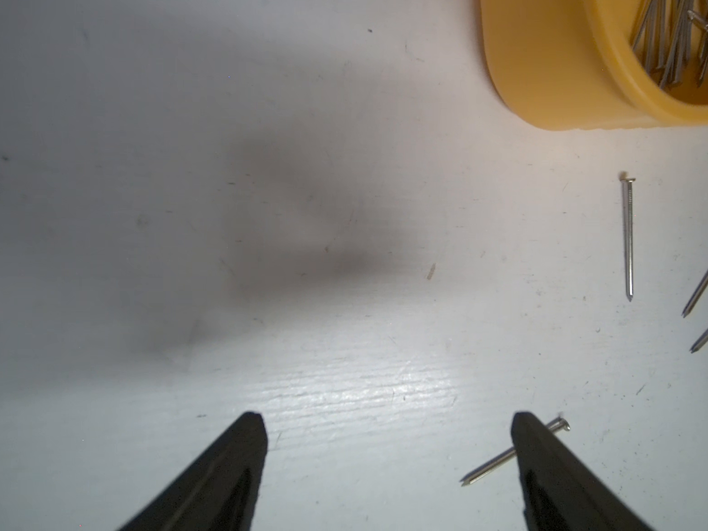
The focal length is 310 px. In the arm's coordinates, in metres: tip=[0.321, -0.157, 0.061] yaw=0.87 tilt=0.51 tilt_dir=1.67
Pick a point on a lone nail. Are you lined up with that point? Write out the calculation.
Lone nail: pixel (494, 465)
Going straight down, the gripper lands at: (353, 358)
Gap right in the image ≈ 0.082 m
Gap up in the image ≈ -0.074 m
Image right, in the arm's axes = (cos(yaw), sin(yaw)) = (cos(0.87), sin(0.87)) = (0.645, 0.764)
Image up, in the arm's axes = (-sin(yaw), cos(yaw)) = (-0.764, 0.645)
Move = gap right * image right + gap up * image up = 0.082 * (0.645, 0.764) + (-0.074) * (-0.764, 0.645) = (0.109, 0.015) m
Goal = tip + move = (0.321, -0.157) + (0.109, 0.015) = (0.430, -0.142) m
Distance to move = sqrt(0.109^2 + 0.015^2) = 0.110 m
Lined up (within 0.02 m)? 0.110 >= 0.02, so no
